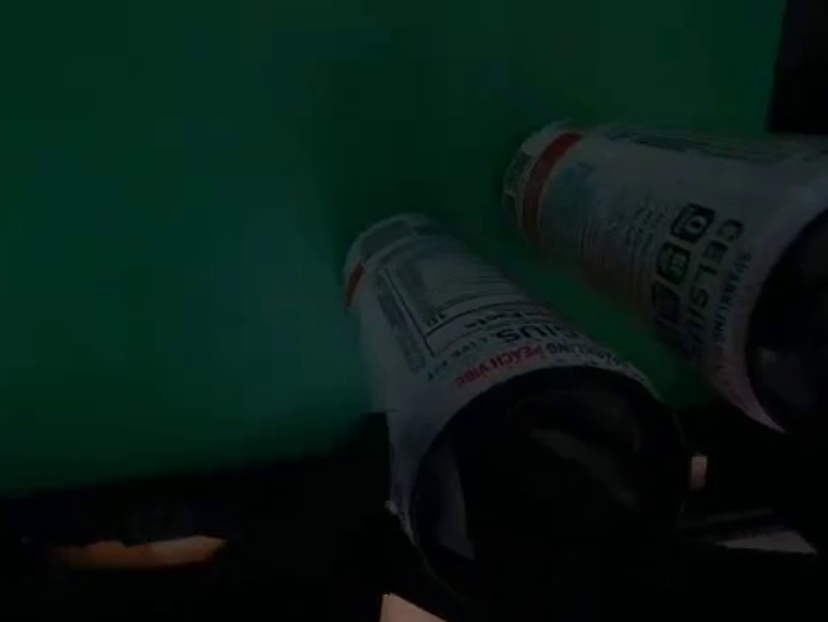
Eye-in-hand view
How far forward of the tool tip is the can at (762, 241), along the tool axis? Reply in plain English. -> In the gripper's forward direction, the gap from the tips to the can at (762, 241) measures 0.7 centimetres.
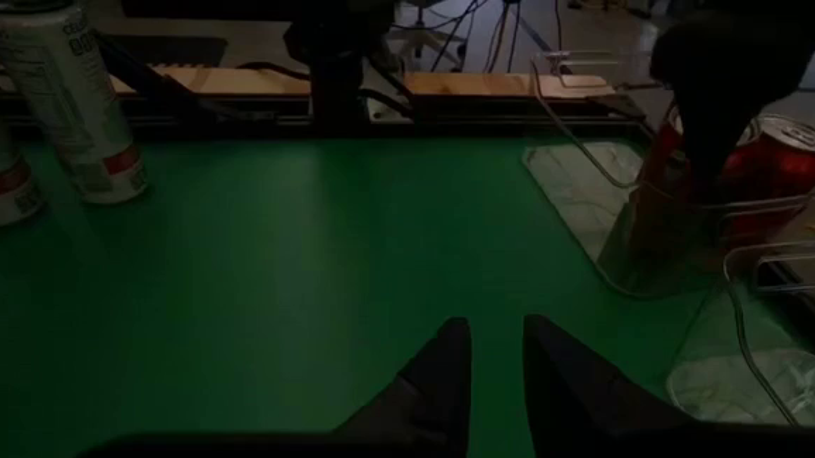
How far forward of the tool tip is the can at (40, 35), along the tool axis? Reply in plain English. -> In the gripper's forward direction, the gap from the tips to the can at (40, 35) measures 23.0 centimetres.
